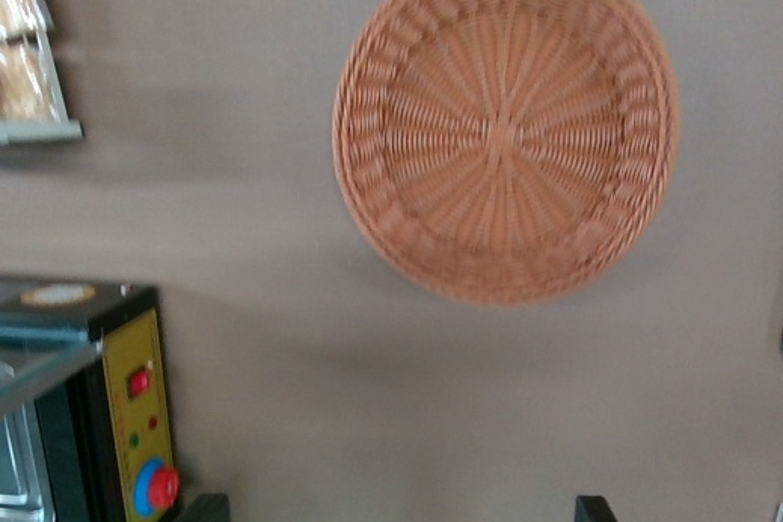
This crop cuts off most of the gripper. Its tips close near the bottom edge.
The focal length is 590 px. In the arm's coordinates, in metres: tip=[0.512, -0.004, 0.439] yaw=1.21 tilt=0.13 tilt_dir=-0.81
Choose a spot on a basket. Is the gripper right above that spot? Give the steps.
Basket: at (504, 116)
Spot straight below the gripper: (459, 251)
Offset right in the picture ≈ 0.042 m
Offset up in the picture ≈ 0.123 m
Picture right, in the arm's axes = (cos(yaw), sin(yaw)) = (cos(1.21), sin(1.21)) = (0.353, 0.936)
Picture up, in the arm's axes = (-sin(yaw), cos(yaw)) = (-0.936, 0.353)
Move = offset right · picture right + offset up · picture up = 0.042 · (0.353, 0.936) + 0.123 · (-0.936, 0.353) = (-0.100, 0.083) m
Goal = tip + move = (0.512, -0.004) + (-0.100, 0.083) = (0.412, 0.079) m
Length of the move = √((-0.100)² + 0.083²) = 0.130 m
Lined up (within 0.02 m)? 0.130 ≥ 0.02, so no
